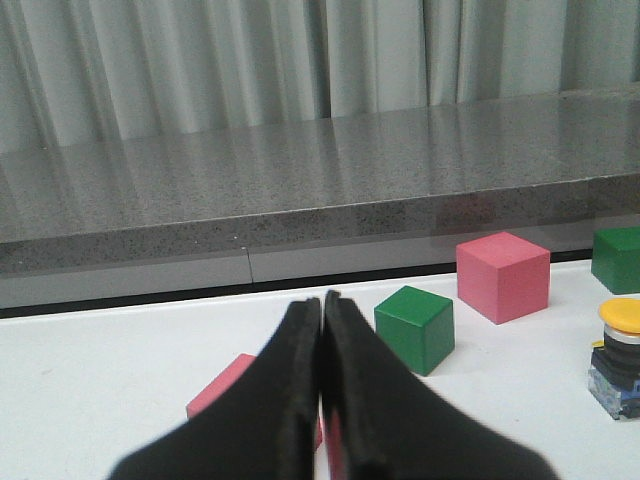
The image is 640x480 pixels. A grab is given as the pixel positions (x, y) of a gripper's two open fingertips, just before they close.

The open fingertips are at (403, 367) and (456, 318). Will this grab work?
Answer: Yes

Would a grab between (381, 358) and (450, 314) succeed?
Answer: Yes

